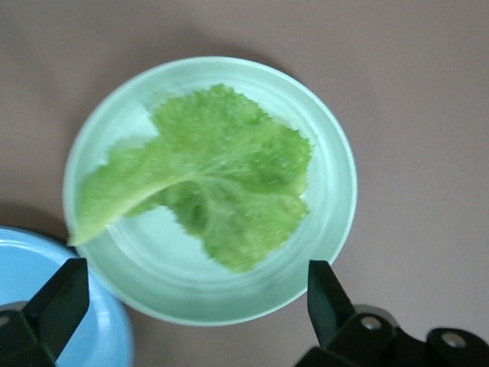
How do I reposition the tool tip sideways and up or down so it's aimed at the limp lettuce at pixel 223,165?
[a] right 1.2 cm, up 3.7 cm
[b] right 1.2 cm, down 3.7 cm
a
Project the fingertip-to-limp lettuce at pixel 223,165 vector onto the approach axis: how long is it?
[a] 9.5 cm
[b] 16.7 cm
a
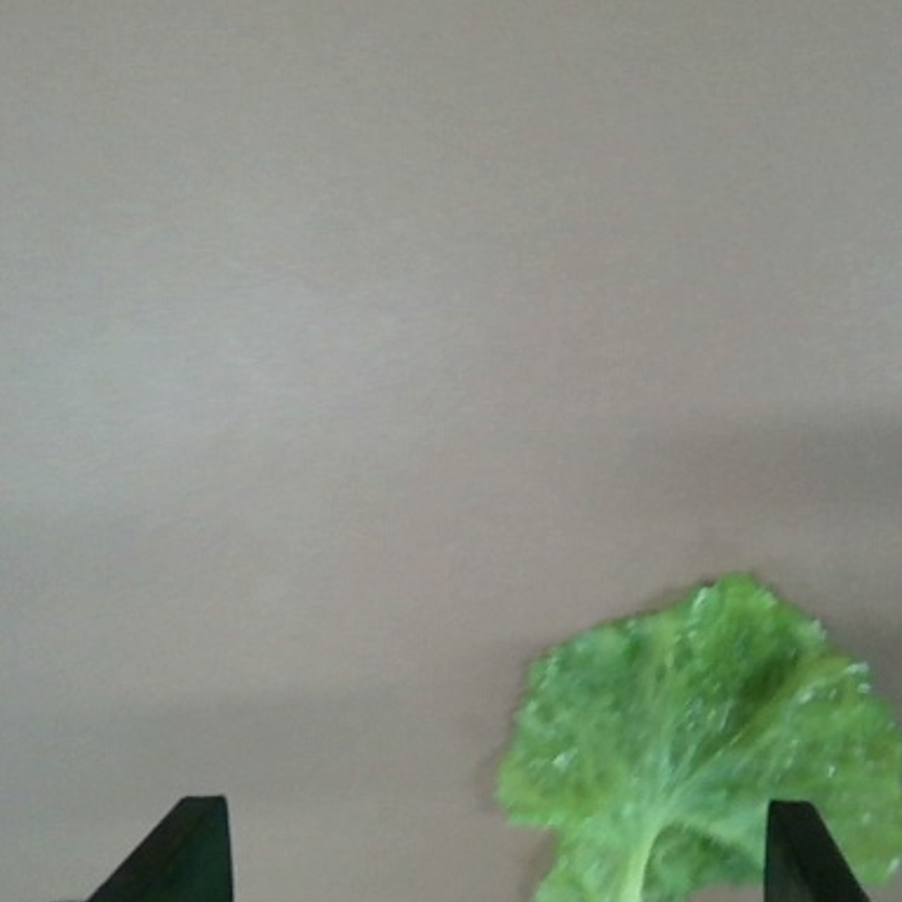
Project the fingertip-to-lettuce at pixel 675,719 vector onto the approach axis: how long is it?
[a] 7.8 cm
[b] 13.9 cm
b
